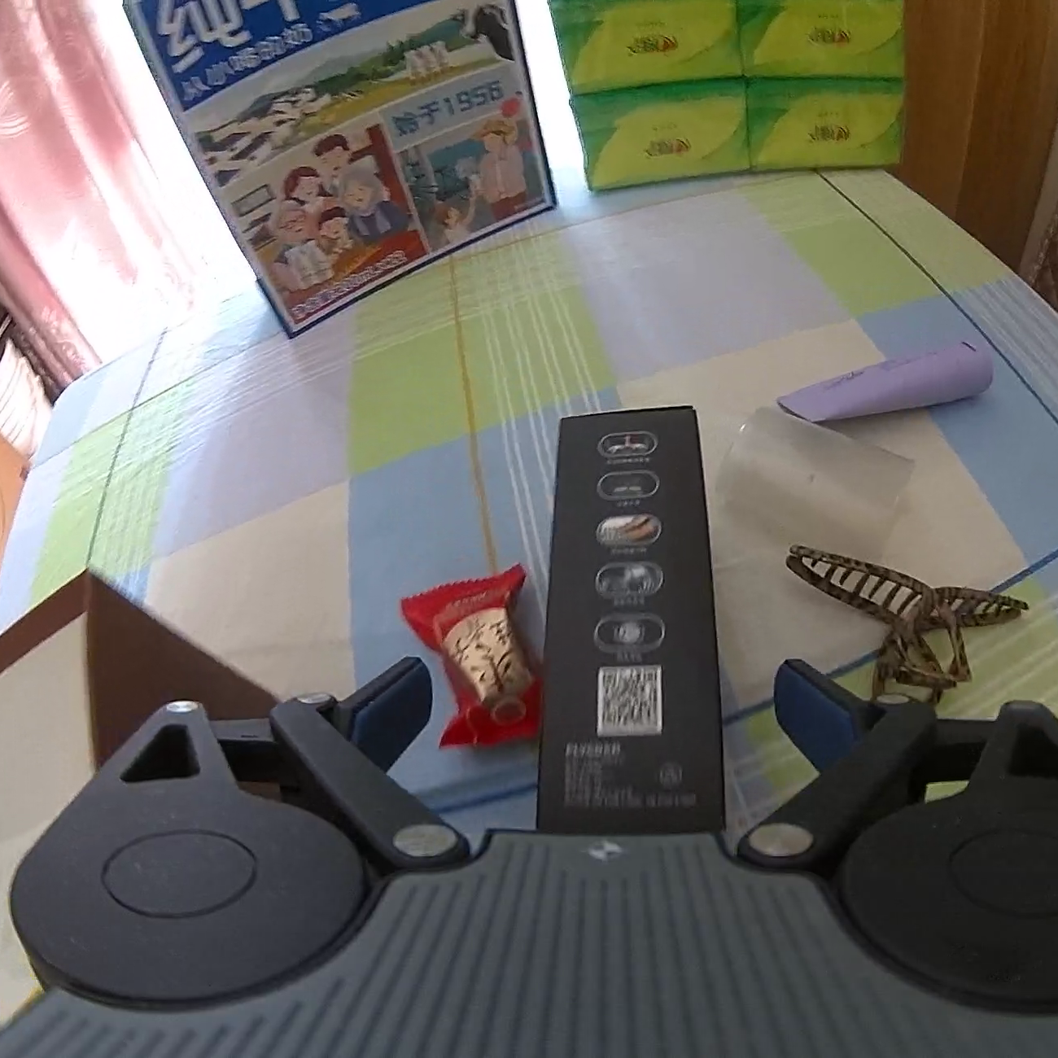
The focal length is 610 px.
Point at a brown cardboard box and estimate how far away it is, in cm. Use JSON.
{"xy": [153, 651], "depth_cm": 15.4}
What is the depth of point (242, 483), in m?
0.308
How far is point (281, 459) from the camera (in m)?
0.313
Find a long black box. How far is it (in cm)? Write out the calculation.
Location: (629, 618)
Opposite edges: (547, 622), (714, 619)
Size in the image = √((714 − 547)² + (622 − 619)²) = 167 px
Actual size ≈ 4.2 cm
Depth = focal length × actual size ÷ size in the image = 610 × 4.2 ÷ 167 = 15.3 cm
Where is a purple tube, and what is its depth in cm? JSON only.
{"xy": [894, 382], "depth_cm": 25.5}
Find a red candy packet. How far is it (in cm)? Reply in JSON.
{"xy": [477, 651], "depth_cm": 20.9}
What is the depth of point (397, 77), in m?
0.285
